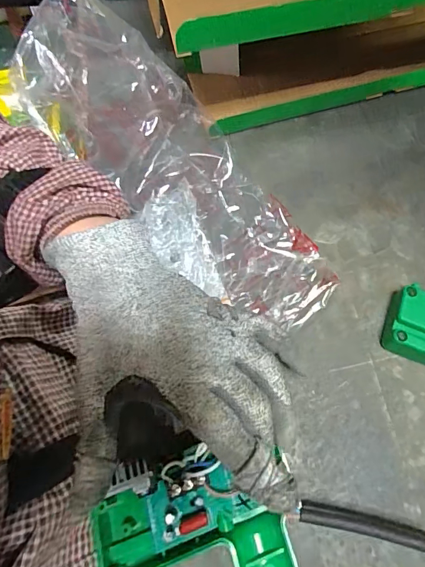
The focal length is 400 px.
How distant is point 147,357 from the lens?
0.757 ft

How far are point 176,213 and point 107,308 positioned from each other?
3.89 inches

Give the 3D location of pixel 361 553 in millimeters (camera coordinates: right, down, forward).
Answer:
(95, 158, 276)

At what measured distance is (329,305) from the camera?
0.310m

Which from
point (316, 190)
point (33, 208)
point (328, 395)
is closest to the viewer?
point (33, 208)

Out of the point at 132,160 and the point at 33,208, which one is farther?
the point at 132,160

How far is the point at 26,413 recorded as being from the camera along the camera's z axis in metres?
0.422

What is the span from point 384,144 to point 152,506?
33.0 centimetres

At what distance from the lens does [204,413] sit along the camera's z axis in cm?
21.1

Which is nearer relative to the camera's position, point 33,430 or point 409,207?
point 409,207

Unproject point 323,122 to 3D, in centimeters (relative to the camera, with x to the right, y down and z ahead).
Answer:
(10.7, -15.7, 34.8)

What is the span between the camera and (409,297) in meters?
0.281

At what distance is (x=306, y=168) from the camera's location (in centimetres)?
33.9

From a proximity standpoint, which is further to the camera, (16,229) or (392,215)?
(392,215)

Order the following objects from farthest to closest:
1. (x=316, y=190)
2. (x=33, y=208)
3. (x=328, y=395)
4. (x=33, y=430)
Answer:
(x=33, y=430) → (x=316, y=190) → (x=328, y=395) → (x=33, y=208)

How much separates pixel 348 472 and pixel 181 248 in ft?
0.620

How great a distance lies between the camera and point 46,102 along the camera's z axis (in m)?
0.367

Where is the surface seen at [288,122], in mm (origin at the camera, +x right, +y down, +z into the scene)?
(74, -158, 352)

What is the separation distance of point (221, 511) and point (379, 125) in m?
0.328

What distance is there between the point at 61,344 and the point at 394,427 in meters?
0.389

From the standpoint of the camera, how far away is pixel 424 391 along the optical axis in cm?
29.1

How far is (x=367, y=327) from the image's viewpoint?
0.999ft

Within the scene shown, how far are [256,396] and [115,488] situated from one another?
3.79 inches
